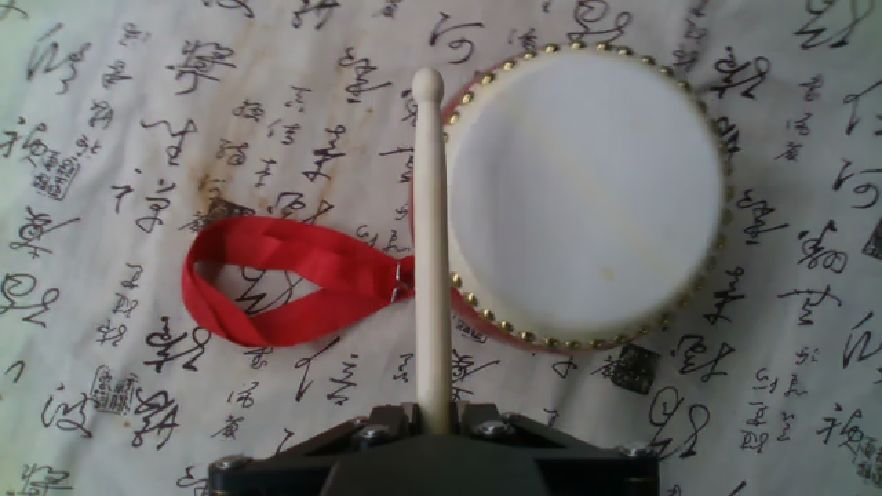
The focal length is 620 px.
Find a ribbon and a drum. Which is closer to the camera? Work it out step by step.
Ribbon: pixel (363, 277), depth ≈ 41.2 cm
Drum: pixel (589, 192), depth ≈ 32.3 cm
Compare the depths: 32.3 < 41.2
Closer: drum
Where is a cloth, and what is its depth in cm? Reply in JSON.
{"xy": [200, 110], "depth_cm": 43.1}
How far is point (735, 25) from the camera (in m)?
0.439
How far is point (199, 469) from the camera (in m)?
0.422
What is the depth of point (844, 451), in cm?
44.2
